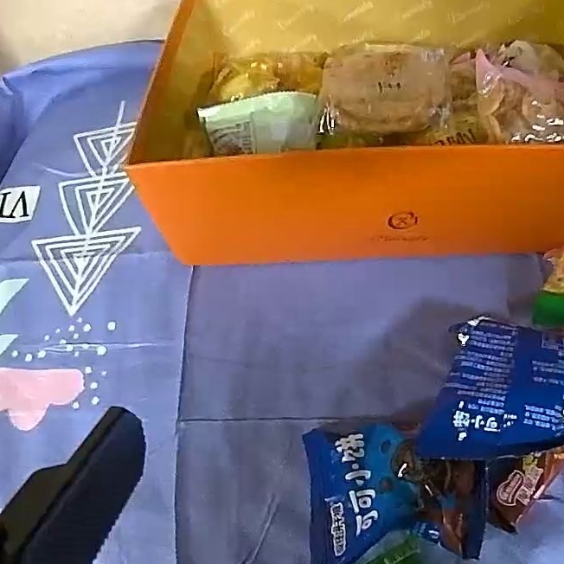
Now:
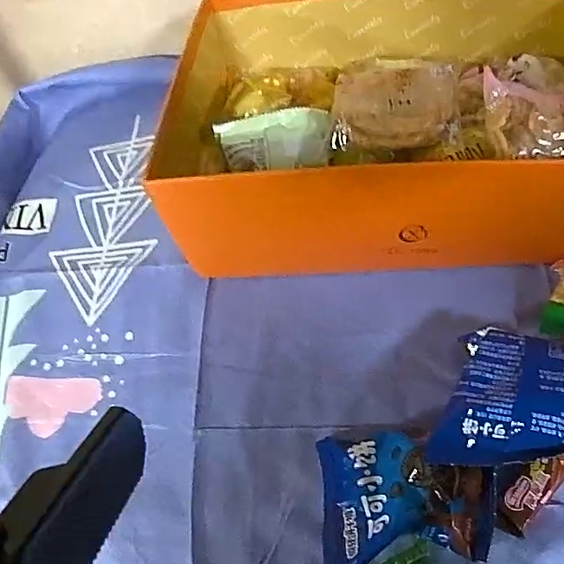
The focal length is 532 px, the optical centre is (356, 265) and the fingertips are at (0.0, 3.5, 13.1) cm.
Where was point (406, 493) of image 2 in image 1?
[396, 488]
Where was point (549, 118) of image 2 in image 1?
[543, 103]
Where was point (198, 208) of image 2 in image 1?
[181, 194]
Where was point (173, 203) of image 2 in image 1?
[156, 189]
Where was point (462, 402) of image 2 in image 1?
[453, 394]
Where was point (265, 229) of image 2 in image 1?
[250, 215]
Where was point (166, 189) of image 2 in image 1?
[149, 173]
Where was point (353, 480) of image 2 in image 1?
[341, 474]
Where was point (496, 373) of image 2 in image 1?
[488, 364]
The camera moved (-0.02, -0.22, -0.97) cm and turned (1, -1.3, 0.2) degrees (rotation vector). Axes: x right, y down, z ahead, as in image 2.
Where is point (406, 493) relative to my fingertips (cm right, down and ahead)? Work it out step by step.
In image 1: (396, 488)
Lens distortion: too large to triangulate
Depth by eye ≈ 26.9 cm
Right of the camera ≈ 2.7 cm
Down from the camera ≈ 12.3 cm
From the fingertips = (right, down, depth) − fingertips = (2.7, 12.3, 26.9) − (0.0, 3.5, 13.1) = (2.7, 8.8, 13.8) cm
Between the fingers? no
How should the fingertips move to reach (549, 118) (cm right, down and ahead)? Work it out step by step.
In image 1: (543, 103)
Lens distortion: too large to triangulate
Depth by eye ≈ 31.6 cm
Right of the camera ≈ 12.4 cm
Down from the camera ≈ -9.5 cm
From the fingertips = (right, down, depth) − fingertips = (12.4, -9.5, 31.6) − (0.0, 3.5, 13.1) = (12.4, -13.0, 18.5) cm
Between the fingers? no
